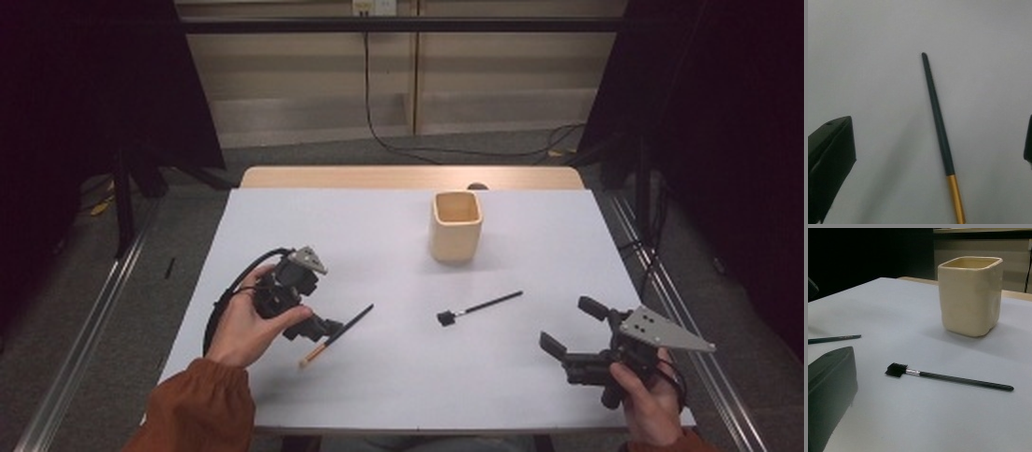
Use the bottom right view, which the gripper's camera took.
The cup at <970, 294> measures 0.095 m across.
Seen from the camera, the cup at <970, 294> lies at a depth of 0.286 m.
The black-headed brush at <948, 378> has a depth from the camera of 0.251 m.
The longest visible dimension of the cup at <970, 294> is 0.137 m.
